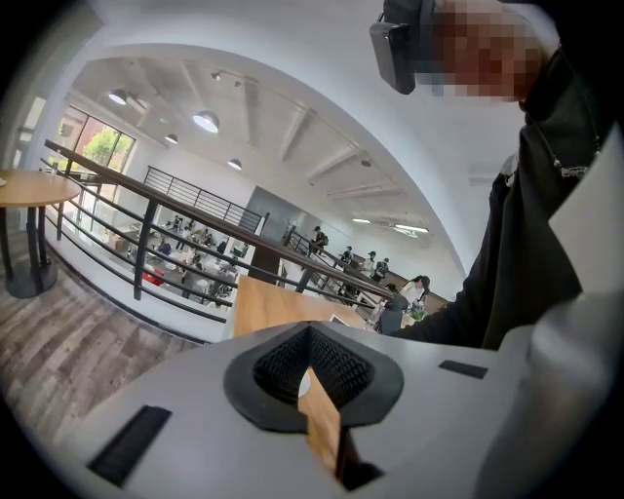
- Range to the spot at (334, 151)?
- The distance from the camera to the spot at (334, 151) is 3.31 m.
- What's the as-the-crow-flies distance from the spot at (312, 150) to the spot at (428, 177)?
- As the crow flies, the spot at (312, 150) to the spot at (428, 177) is 3.43 m.
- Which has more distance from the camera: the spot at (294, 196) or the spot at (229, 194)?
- Of the spot at (229, 194) and the spot at (294, 196), the more remote from the camera is the spot at (294, 196).
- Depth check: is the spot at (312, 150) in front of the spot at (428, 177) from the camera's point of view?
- No
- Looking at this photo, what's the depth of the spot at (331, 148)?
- The range from the camera to the spot at (331, 148) is 3.26 m.
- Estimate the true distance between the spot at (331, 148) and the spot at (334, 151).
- distance from the spot at (331, 148) to the spot at (334, 151) is roughly 0.13 m
